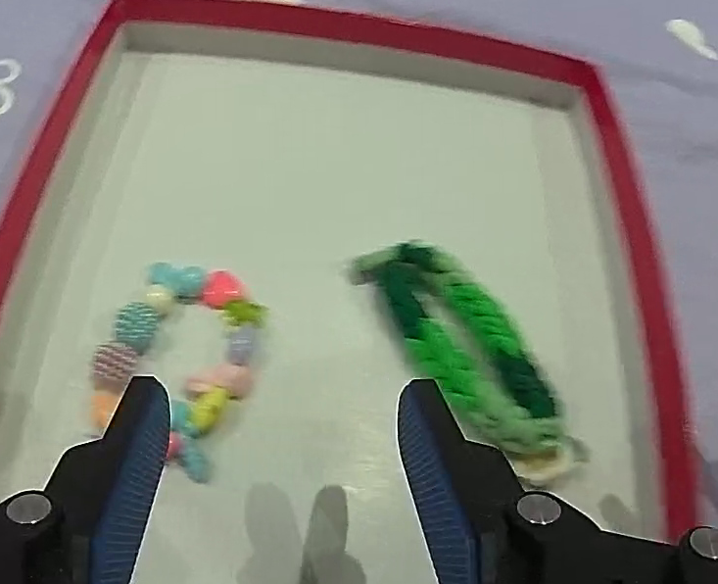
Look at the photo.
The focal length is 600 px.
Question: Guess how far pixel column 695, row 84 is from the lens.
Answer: That's 28.2 centimeters.

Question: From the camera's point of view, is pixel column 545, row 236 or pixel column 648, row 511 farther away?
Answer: Looks like pixel column 545, row 236.

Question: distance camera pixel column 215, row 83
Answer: About 22.9 centimeters.

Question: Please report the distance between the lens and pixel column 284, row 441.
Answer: Around 17.2 centimeters.

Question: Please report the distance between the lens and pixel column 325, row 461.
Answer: Looks like 17.1 centimeters.

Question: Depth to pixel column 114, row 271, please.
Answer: Somewhere near 18.4 centimeters.

